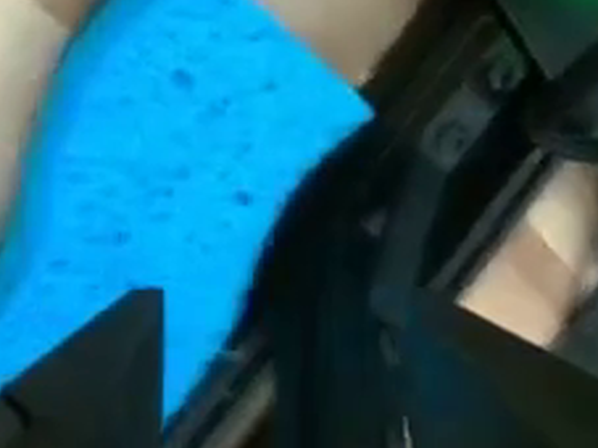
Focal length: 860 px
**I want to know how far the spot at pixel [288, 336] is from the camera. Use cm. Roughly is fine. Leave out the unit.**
21

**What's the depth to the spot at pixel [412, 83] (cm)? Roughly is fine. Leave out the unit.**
22

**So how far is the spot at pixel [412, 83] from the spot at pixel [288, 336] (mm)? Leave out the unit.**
71

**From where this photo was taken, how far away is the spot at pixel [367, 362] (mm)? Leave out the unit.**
202

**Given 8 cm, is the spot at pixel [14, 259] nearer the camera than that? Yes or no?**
No.

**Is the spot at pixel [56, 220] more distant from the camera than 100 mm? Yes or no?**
Yes.

